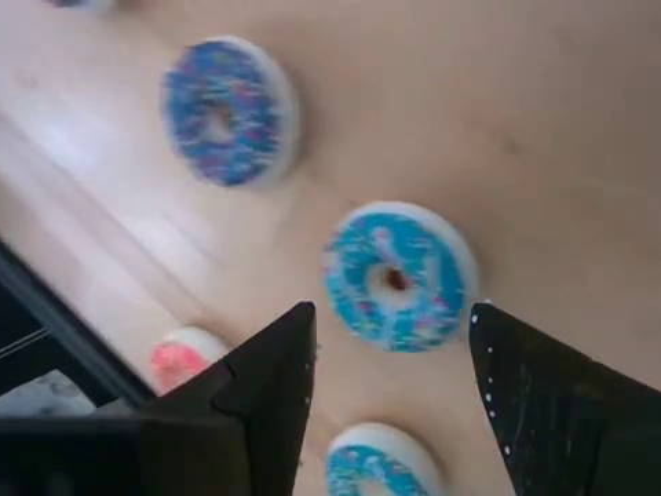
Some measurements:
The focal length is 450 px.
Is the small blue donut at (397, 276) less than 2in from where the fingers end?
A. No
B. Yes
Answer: B
